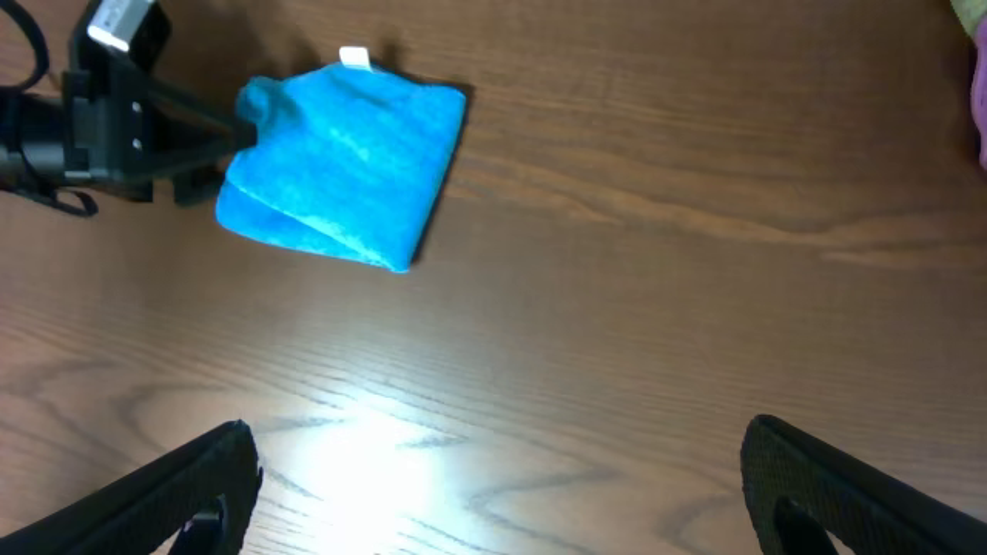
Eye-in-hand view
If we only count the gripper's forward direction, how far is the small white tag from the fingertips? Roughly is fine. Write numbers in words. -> Thirty-four centimetres
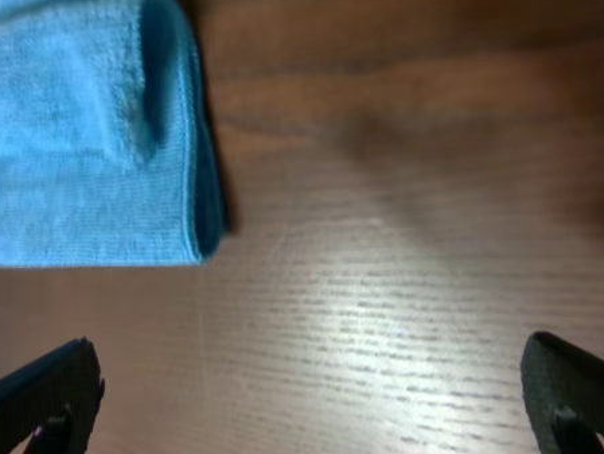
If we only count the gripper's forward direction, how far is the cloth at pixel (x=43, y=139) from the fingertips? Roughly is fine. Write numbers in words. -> Eleven centimetres
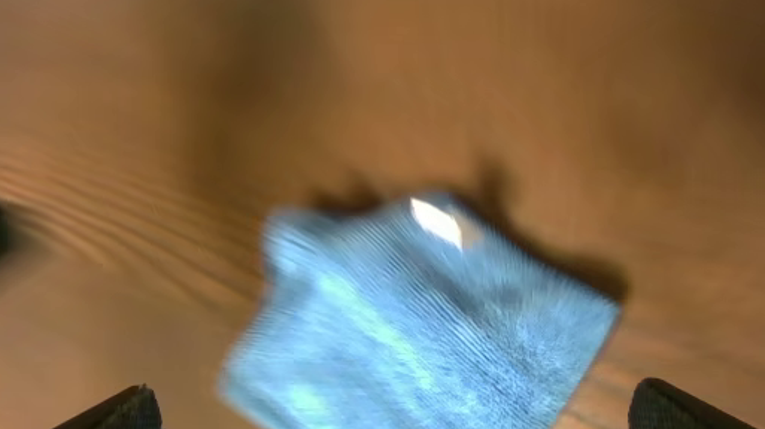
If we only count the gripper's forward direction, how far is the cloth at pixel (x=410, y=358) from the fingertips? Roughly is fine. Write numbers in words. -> Ten centimetres
